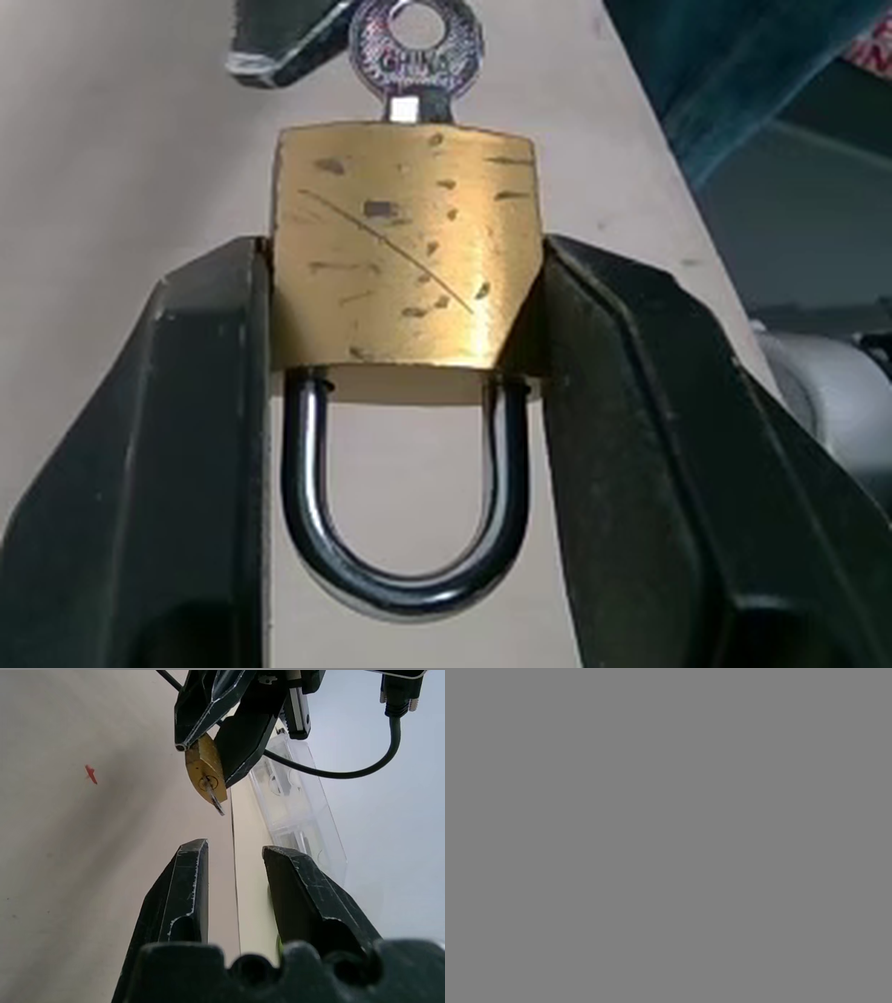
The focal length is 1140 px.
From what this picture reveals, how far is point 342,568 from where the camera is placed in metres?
0.084

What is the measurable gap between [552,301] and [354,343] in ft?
0.059

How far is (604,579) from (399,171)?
3.7 cm

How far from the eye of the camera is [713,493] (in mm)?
71

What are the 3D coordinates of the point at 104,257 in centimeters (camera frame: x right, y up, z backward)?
(-6.7, 1.5, -21.9)

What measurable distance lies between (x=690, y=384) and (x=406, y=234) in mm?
28

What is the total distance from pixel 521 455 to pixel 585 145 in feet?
0.624

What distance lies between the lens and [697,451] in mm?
73

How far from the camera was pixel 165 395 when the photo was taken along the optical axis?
0.075 m

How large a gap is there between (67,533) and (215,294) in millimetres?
25

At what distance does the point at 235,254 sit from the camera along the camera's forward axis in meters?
0.094

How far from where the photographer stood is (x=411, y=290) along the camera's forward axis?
9.3 cm

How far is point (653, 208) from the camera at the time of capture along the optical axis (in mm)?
270

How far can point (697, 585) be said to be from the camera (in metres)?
0.067

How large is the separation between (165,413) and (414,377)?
2.6 centimetres

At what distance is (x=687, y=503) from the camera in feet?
0.230

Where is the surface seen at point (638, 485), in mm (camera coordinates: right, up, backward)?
(12, -9, -76)

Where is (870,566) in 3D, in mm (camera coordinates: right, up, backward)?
(24, -13, -70)
